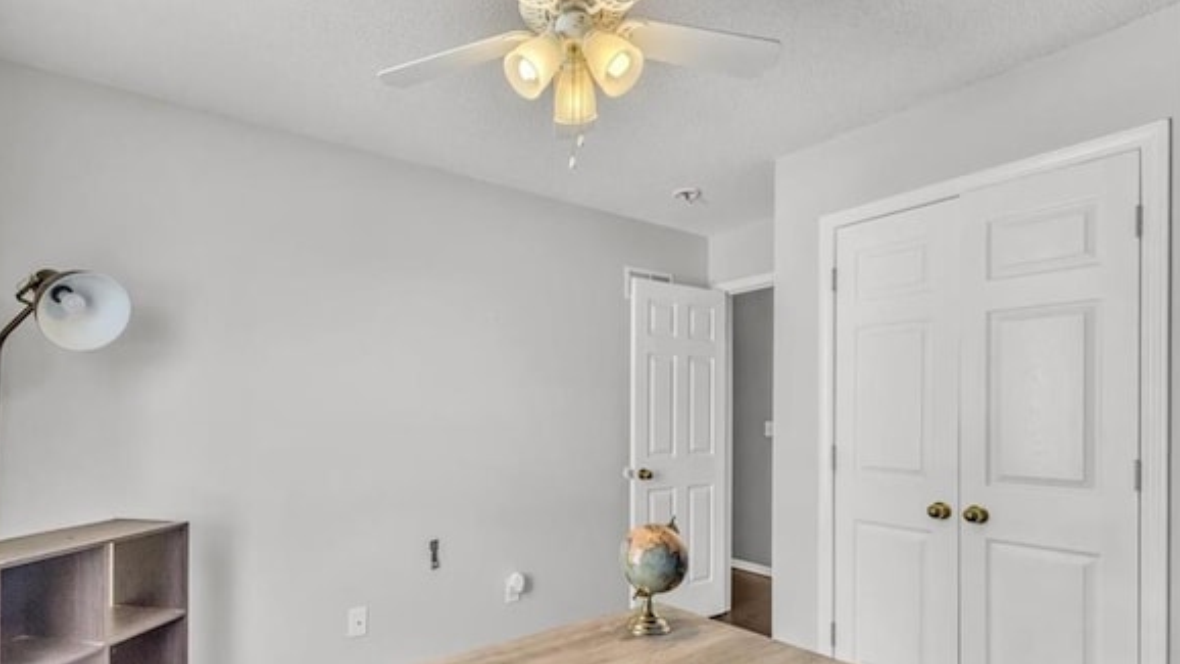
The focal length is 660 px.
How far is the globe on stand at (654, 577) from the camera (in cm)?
145.5
